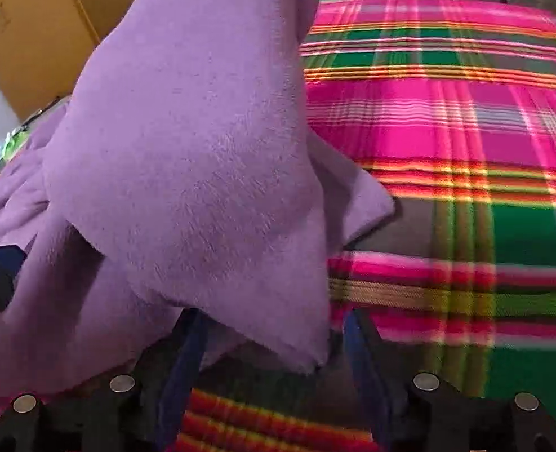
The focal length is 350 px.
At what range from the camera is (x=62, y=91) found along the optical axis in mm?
1118

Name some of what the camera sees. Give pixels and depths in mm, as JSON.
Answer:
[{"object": "purple cloth", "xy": [196, 153], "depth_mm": 106}]

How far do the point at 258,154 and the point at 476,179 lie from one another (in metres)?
0.123

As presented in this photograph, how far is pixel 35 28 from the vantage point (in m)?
0.892

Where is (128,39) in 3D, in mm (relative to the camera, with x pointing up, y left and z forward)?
(81, 65, 126)

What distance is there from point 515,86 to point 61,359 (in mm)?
336

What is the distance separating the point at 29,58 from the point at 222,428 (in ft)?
4.988

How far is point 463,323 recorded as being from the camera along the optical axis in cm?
11.7

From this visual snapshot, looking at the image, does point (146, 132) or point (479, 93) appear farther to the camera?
point (479, 93)

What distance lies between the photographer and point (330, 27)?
14.75 inches

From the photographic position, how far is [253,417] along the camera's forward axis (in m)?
0.117

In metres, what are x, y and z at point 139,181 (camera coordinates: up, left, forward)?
(0.014, 0.045, 0.106)

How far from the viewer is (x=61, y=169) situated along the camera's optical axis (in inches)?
4.38

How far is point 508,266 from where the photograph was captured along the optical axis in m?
0.125

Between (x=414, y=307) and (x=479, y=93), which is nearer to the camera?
(x=414, y=307)

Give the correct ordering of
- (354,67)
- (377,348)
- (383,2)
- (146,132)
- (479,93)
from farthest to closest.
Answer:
1. (383,2)
2. (354,67)
3. (479,93)
4. (146,132)
5. (377,348)

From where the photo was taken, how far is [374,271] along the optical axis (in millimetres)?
145

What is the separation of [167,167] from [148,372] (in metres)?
0.062
